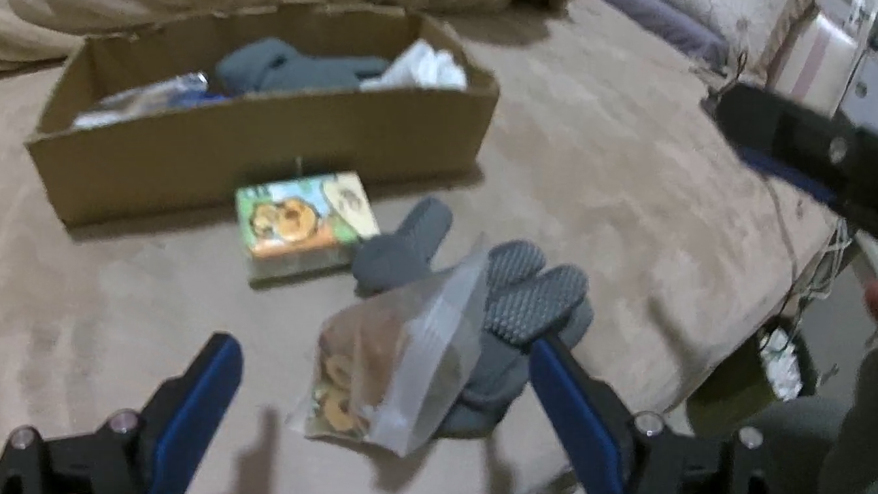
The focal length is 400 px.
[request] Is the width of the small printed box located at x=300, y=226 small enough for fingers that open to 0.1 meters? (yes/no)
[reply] Yes
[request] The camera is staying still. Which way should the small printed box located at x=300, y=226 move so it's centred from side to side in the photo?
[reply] right
